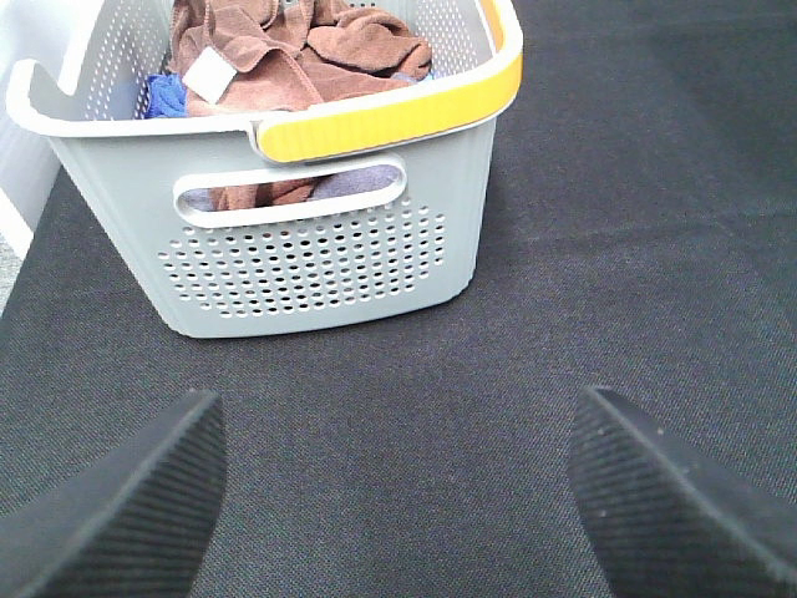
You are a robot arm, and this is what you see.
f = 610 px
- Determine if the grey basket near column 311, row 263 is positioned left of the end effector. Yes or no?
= yes
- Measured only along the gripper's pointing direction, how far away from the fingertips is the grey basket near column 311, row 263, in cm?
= 25
